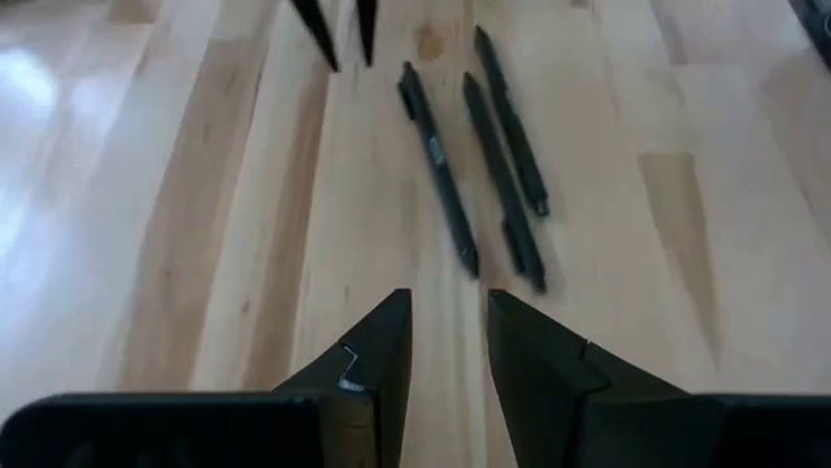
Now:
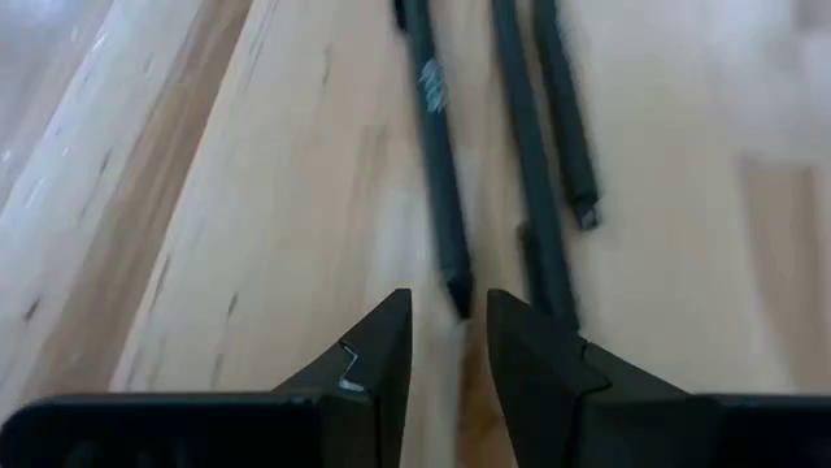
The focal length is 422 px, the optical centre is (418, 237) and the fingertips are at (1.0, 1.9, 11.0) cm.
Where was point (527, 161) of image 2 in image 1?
[500, 181]
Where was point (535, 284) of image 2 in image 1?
[515, 253]
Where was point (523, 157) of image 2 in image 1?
[497, 179]
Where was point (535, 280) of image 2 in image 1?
[515, 252]
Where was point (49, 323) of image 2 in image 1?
[255, 315]
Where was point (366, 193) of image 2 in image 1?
[410, 219]
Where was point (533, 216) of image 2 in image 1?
[507, 215]
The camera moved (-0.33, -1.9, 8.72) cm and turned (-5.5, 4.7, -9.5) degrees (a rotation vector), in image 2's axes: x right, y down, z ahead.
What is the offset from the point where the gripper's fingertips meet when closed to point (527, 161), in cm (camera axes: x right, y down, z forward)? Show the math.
Same point in image 1: (500, 181)
Lens distortion: small
With the camera's turn undone = (500, 181) rotated by (5.5, -4.7, 9.5) degrees = (477, 152)
Disparity in x = 477 - 527 = -50 px
Pixels from centre = 477 - 418 = 59 px
Depth = (focal length * move right - pixels from centre * move ahead) / disparity = (422 * (-0.33) - 59 * 8.72) / (-50) = (-139.26 - 514.48) / (-50) = -653.74 / (-50) = 13.1 cm
Right of the camera = (x - centre x) * depth / focal length = (527 - 418) * 13.1 / 422 = 3.4 cm
Down from the camera = (y - centre y) * depth / focal length = (161 - 237) * 13.1 / 422 = -2.4 cm
From the fingertips = (right, down, depth) - fingertips = (3.4, -2.4, 13.1) - (1.0, 1.9, 11.0) = (2.4, -4.3, 2.1) cm
If I closed now, would that point be between the fingertips? no
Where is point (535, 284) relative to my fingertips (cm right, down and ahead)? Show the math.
Same point in image 1: (515, 253)
Lens distortion: small
With the camera's turn undone = (515, 253) rotated by (5.5, -4.7, 9.5) degrees = (479, 225)
Disparity in y = 225 - 284 = -59 px
Pixels from centre = 225 - 237 = -12 px
Depth = (focal length * move down - pixels from centre * move ahead) / disparity = (422 * (-1.9) - (-12) * 8.72) / (-59) = (-801.8 - (-104.64)) / (-59) = -697.16 / (-59) = 11.8 cm
Right of the camera = (x - centre x) * depth / focal length = (535 - 418) * 11.8 / 422 = 3.3 cm
Down from the camera = (y - centre y) * depth / focal length = (284 - 237) * 11.8 / 422 = 1.3 cm
From the fingertips = (right, down, depth) - fingertips = (3.3, 1.3, 11.8) - (1.0, 1.9, 11.0) = (2.3, -0.6, 0.8) cm
If I closed now, would that point be between the fingertips? maybe
